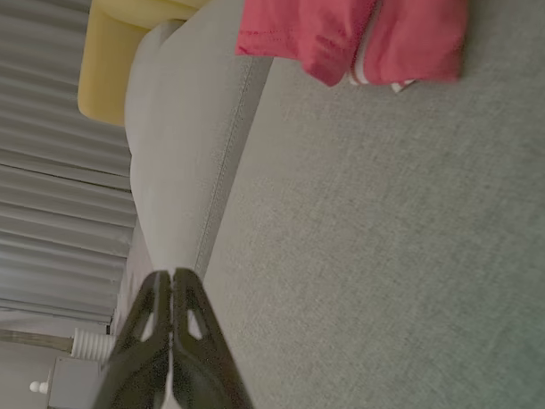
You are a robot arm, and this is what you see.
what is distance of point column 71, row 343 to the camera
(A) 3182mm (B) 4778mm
A
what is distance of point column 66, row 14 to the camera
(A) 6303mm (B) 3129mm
B
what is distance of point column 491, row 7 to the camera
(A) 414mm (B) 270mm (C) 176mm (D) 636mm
C
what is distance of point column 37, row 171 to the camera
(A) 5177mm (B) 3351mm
B
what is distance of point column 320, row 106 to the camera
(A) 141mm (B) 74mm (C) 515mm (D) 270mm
D
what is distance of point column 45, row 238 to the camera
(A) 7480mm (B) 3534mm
B
